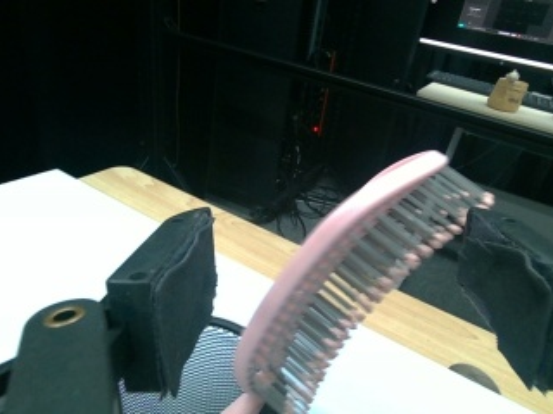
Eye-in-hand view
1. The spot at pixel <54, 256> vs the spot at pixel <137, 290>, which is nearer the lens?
the spot at pixel <137, 290>
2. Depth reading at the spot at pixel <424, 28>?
1.30 m
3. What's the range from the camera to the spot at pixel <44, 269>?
0.36 m
